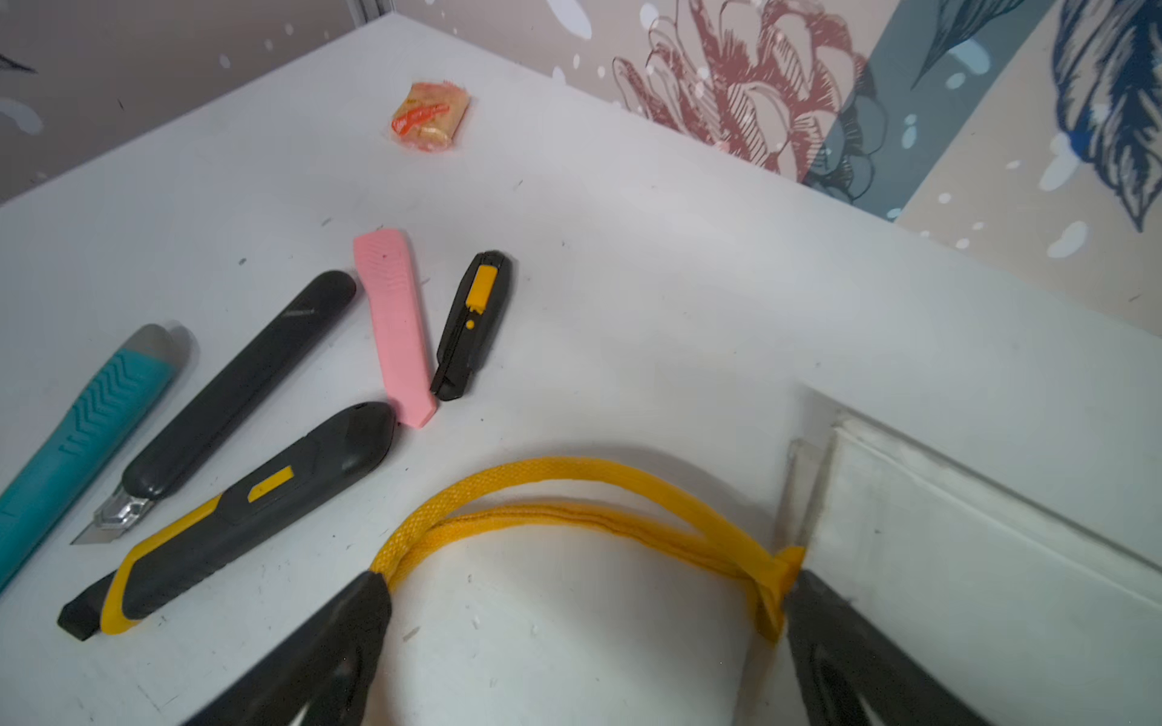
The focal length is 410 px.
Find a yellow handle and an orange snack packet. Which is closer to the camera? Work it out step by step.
Yellow handle: at (724, 550), depth ≈ 20.3 cm
Orange snack packet: at (425, 122), depth ≈ 34.7 cm
Depths: 20.3 < 34.7
Closer: yellow handle
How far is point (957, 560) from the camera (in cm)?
21.7
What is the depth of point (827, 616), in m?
0.08
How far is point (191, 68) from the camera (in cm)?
39.1
